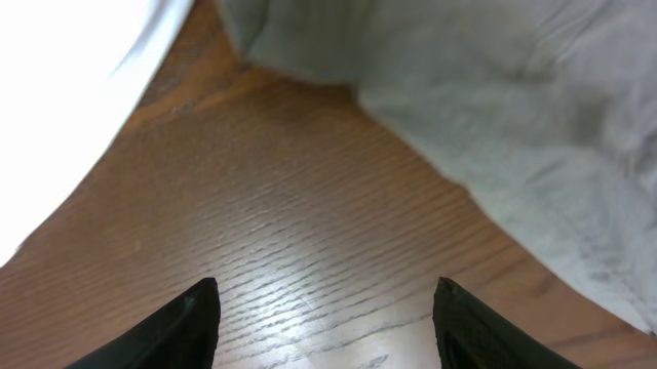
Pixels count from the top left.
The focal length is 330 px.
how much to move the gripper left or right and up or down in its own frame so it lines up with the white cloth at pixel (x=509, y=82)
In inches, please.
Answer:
4.0 in to the right, then 1.8 in up
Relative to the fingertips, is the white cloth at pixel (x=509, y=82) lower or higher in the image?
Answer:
higher
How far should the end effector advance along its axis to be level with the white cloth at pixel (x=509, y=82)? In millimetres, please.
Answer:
117 mm
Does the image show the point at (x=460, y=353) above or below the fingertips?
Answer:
below
